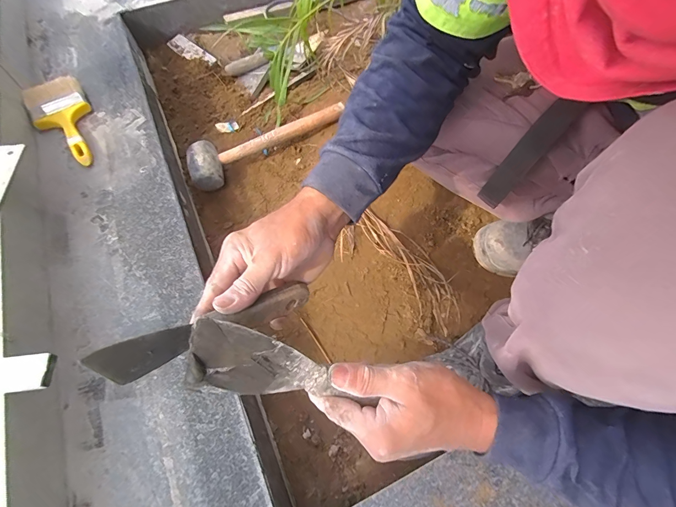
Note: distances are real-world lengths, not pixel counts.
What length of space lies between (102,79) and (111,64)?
51mm

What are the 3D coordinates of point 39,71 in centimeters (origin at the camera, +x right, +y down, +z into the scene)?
(-63.6, -38.8, 70.6)

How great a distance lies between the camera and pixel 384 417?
9.36 inches

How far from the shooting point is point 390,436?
0.229m

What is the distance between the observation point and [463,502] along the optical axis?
363 mm

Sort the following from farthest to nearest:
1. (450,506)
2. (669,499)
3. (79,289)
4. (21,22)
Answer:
(21,22), (79,289), (450,506), (669,499)

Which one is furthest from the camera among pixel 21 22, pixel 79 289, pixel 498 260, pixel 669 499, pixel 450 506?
pixel 21 22

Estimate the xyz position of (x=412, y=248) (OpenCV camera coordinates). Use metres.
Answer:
(0.136, -0.010, 0.599)

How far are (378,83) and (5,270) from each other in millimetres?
508

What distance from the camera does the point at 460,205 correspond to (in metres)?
0.618

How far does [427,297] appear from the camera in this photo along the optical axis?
57.8cm

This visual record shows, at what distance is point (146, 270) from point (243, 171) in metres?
0.303

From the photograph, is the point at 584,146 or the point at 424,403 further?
the point at 584,146

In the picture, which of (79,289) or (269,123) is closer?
(79,289)

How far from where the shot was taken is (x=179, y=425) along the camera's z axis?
399 millimetres

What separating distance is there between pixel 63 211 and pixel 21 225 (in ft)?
0.247

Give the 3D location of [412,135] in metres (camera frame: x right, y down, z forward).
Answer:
(0.072, -0.114, 0.317)

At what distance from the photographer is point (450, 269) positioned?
605mm

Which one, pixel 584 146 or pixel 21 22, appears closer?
pixel 584 146

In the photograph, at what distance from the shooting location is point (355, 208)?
0.310 metres

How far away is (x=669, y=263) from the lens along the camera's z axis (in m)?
0.118

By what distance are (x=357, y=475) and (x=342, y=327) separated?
20.9 cm

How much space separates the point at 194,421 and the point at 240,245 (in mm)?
256
